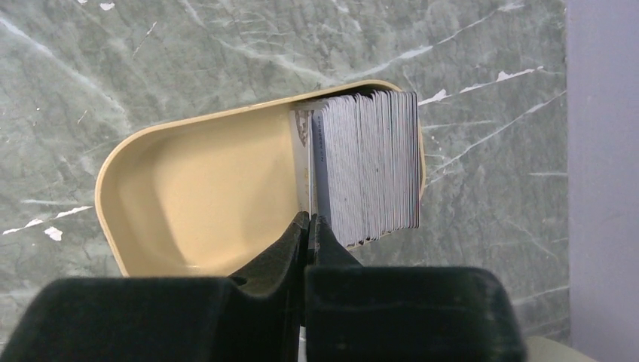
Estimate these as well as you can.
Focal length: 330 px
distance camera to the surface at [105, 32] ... 6.9 inches
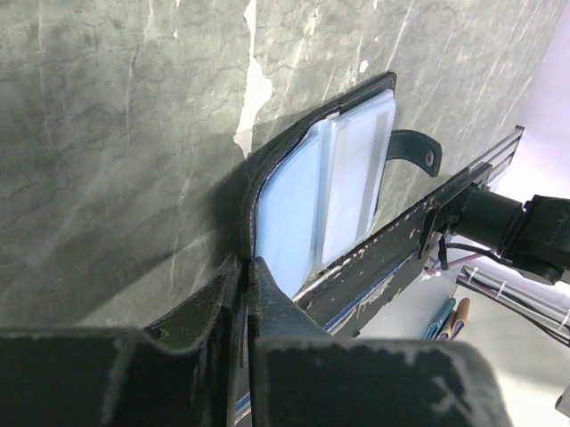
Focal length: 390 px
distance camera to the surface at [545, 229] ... 15.8 inches
